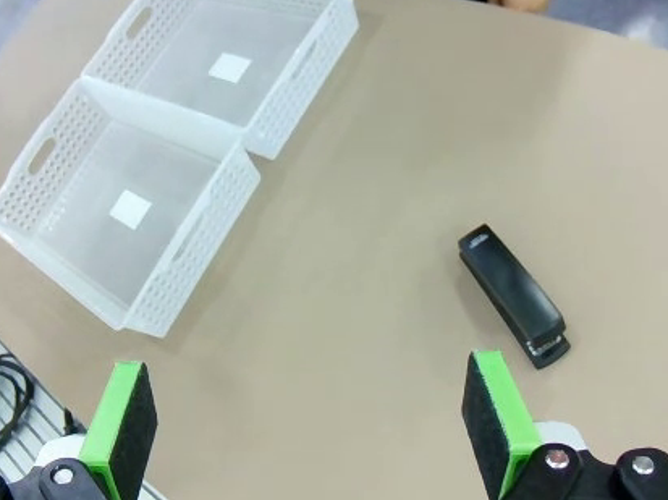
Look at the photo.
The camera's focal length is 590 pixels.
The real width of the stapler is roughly 3.4cm.
